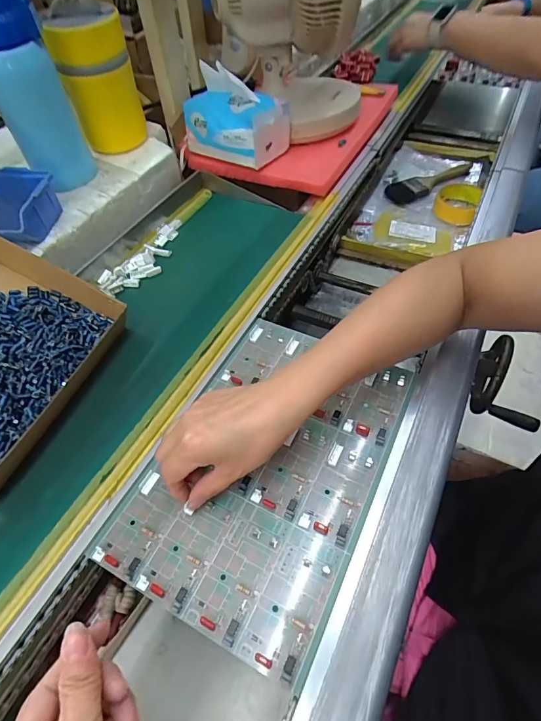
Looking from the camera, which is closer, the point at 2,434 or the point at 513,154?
the point at 2,434

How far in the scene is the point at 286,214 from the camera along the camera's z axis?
0.583 meters

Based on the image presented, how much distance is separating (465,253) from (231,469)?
0.893 feet

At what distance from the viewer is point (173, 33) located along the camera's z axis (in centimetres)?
61.2

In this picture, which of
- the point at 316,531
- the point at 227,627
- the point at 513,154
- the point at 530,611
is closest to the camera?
the point at 530,611

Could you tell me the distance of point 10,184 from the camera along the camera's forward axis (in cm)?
49.3

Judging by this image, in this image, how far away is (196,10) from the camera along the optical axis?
2.645ft

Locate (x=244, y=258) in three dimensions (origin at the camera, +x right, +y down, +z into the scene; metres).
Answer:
(-0.034, -0.132, 0.532)

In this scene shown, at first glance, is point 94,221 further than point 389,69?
No

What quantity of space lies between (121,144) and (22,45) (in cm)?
16.1

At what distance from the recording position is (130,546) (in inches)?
12.97

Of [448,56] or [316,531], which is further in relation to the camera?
[448,56]

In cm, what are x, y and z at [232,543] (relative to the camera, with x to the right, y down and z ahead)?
(-3.0, 14.6, 32.7)

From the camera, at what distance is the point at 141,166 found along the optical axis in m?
0.569

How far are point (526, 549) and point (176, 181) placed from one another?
1.988 feet

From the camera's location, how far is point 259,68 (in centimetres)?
67.4

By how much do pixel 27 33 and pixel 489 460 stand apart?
30.68 inches

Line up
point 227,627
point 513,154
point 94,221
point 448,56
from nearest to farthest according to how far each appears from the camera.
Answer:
point 227,627 < point 94,221 < point 513,154 < point 448,56

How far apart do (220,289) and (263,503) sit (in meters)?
0.268

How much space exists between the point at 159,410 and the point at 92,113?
426mm

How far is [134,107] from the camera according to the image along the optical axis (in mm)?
572

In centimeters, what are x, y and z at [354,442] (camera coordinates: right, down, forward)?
(7.7, 7.5, 37.7)

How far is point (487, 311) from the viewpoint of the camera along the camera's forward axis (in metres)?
0.349
